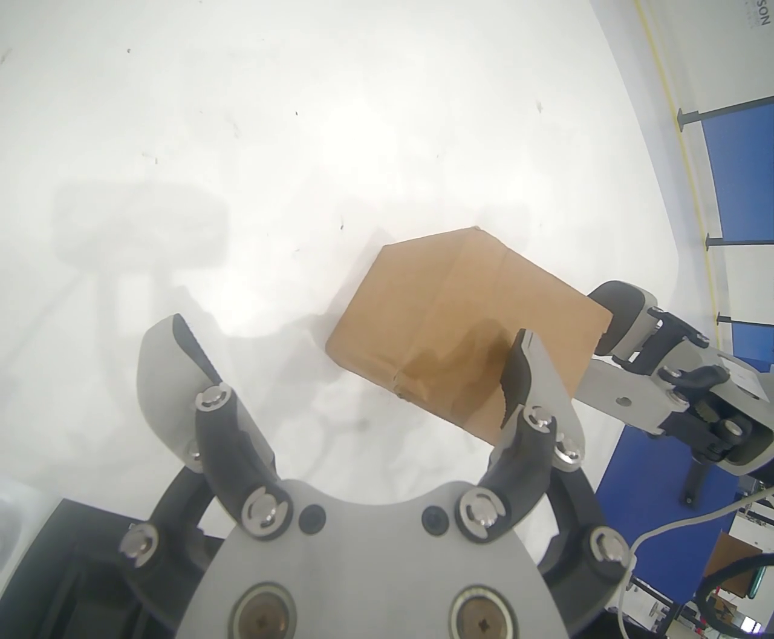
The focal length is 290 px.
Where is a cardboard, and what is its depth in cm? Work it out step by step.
Pixel: (431, 325)
Opposite edges: (428, 410), (510, 250)
Span in the image = sqrt((510 - 428)^2 + (410 - 250)^2) = 180 px
Actual span ≈ 7.7 cm
Distance = focal length * actual span / span in the image = 290 * 7.7 / 180 = 12.4 cm
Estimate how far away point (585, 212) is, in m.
0.313
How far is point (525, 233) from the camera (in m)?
0.266
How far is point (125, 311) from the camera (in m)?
0.129
